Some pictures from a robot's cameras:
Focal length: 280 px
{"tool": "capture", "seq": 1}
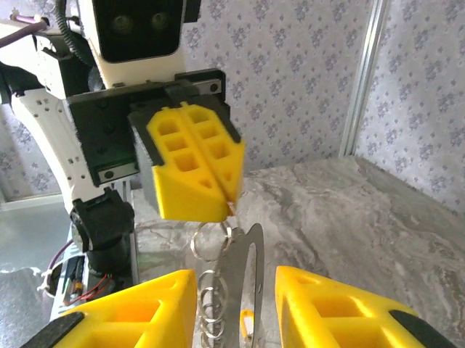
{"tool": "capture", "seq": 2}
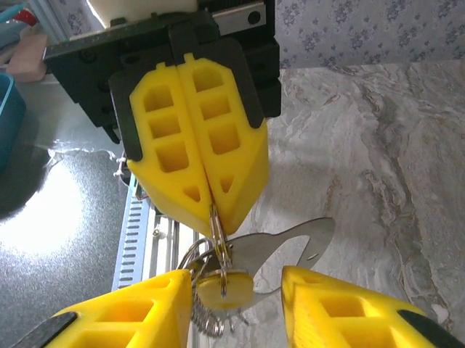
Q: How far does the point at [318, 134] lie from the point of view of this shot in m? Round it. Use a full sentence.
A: From the lens, the point at [318, 134] is about 0.53m away.
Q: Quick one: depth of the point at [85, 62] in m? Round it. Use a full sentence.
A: The distance between the camera and the point at [85, 62] comes out to 0.11m.
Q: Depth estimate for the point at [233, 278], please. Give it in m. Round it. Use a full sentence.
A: From the look of it, the point at [233, 278] is 0.10m from the camera.
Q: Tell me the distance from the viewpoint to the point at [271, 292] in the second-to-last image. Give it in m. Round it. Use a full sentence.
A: The scene depth at the point at [271, 292] in the second-to-last image is 0.47m.
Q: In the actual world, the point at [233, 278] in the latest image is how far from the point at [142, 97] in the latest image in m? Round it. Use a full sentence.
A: From the point at [233, 278] in the latest image to the point at [142, 97] in the latest image it is 0.07m.
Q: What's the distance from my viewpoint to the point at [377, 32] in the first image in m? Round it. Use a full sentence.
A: From the lens, the point at [377, 32] in the first image is about 0.81m away.
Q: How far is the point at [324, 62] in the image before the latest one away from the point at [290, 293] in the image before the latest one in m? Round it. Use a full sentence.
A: The distance separating the point at [324, 62] in the image before the latest one and the point at [290, 293] in the image before the latest one is roughly 0.87m.
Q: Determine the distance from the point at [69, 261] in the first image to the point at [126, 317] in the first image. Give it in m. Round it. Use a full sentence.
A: The distance separating the point at [69, 261] in the first image and the point at [126, 317] in the first image is roughly 0.54m.
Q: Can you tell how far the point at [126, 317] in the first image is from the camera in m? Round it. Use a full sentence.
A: The distance from the camera to the point at [126, 317] in the first image is 0.07m.
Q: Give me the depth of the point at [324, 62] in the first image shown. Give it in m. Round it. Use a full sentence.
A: The point at [324, 62] in the first image shown appears at a camera distance of 0.82m.
